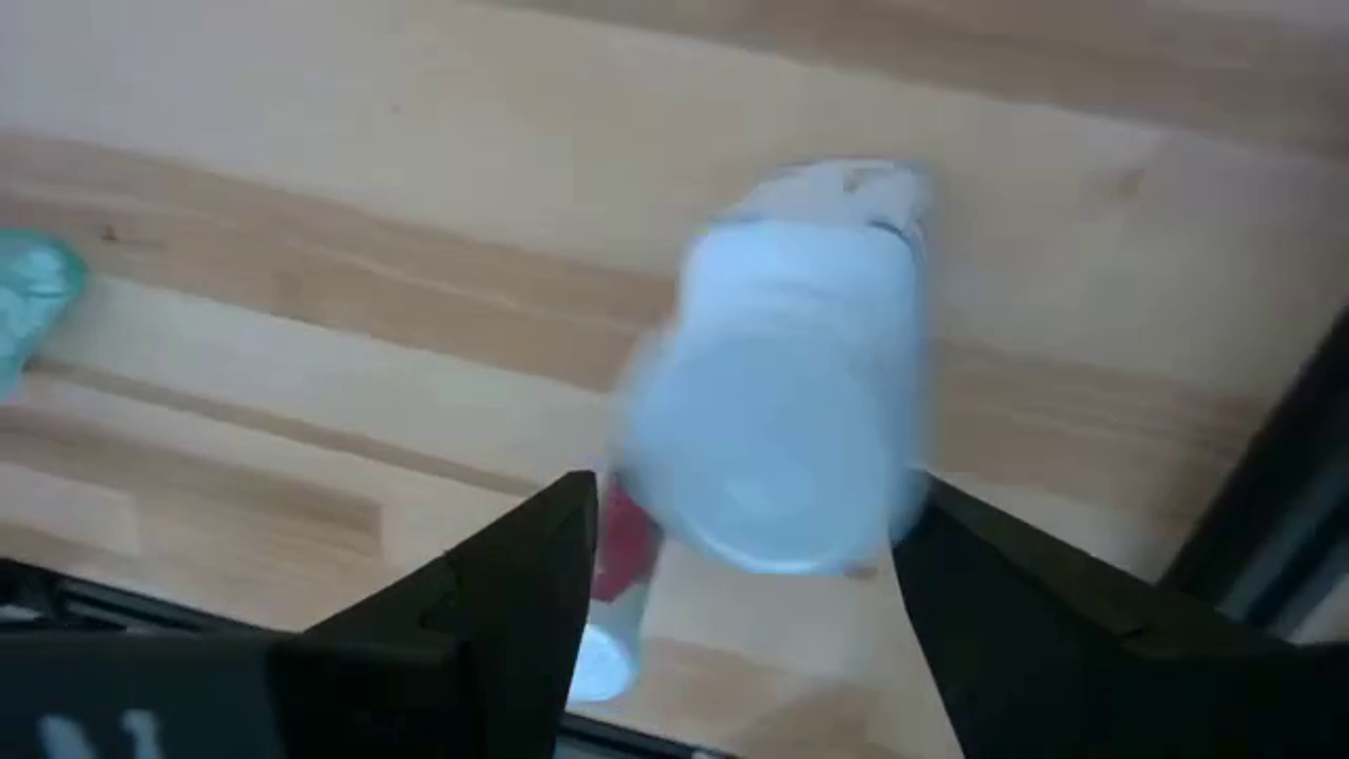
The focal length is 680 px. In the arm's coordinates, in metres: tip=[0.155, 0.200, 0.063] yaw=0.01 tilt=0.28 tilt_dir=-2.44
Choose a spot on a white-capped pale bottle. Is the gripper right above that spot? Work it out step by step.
White-capped pale bottle: pixel (785, 433)
Where the gripper would land: (745, 499)
Error right in the image ≈ 0.006 m
Error up in the image ≈ 0.019 m
Image right, in the arm's axes = (cos(yaw), sin(yaw)) = (cos(0.01), sin(0.01)) = (1.000, 0.010)
Image up, in the arm's axes = (-sin(yaw), cos(yaw)) = (-0.010, 1.000)
Move = error right · image right + error up · image up = 0.006 · (1.000, 0.010) + 0.019 · (-0.010, 1.000) = (0.006, 0.019) m
New position = tip + move = (0.155, 0.200) + (0.006, 0.019) = (0.161, 0.219) m
Length of the move = √(0.006² + 0.019²) = 0.01992 m
Lined up (within 0.02 m)? 0.01992 < 0.02, so yes
